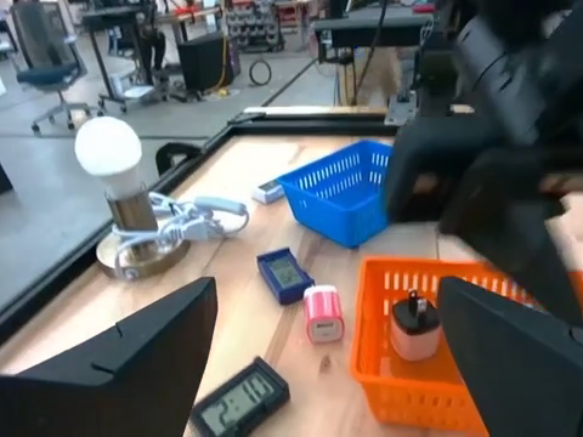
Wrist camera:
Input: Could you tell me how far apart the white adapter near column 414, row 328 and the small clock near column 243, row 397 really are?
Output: 0.124 m.
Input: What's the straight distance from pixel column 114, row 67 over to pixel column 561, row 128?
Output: 5.304 m.
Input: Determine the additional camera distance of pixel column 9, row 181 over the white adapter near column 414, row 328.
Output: 2.693 m.
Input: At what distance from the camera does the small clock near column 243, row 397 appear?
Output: 0.259 m.
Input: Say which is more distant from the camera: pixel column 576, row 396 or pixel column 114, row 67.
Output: Pixel column 114, row 67.
